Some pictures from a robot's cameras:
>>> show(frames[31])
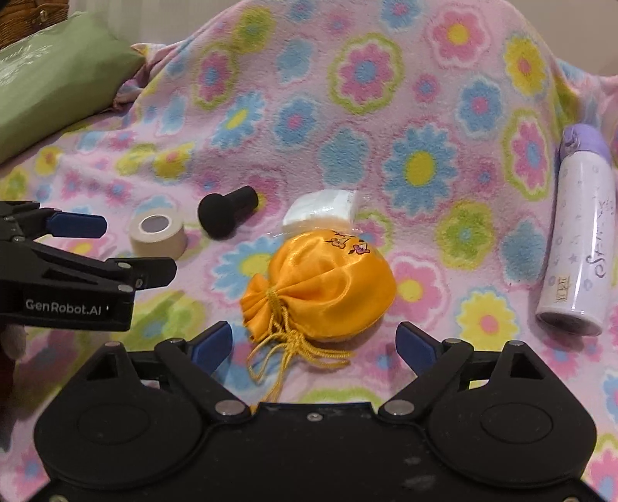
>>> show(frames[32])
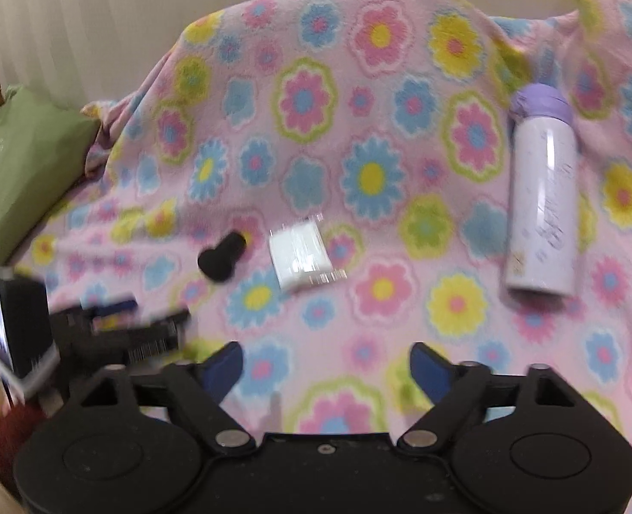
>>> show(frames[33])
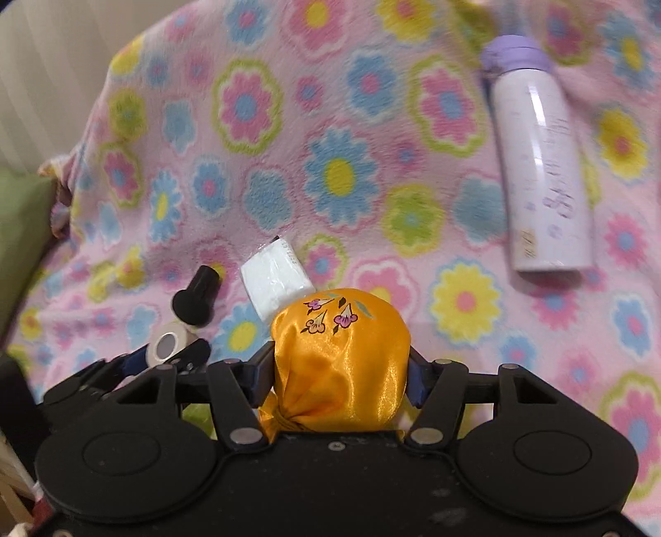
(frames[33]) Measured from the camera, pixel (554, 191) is 158 mm away.
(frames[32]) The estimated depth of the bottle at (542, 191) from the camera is 202 mm.
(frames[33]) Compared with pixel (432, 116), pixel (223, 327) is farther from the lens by 60 mm.
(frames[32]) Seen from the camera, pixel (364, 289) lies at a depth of 277 mm.
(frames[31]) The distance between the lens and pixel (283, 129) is 250 mm.
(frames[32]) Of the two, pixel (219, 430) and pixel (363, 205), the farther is pixel (363, 205).
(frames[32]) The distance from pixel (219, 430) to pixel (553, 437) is 71 mm.
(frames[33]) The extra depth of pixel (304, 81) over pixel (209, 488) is 162 mm.
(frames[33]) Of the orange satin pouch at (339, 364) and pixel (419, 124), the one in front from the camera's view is the orange satin pouch at (339, 364).
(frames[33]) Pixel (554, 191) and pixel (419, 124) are 105 mm apart.
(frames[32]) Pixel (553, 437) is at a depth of 45 mm.
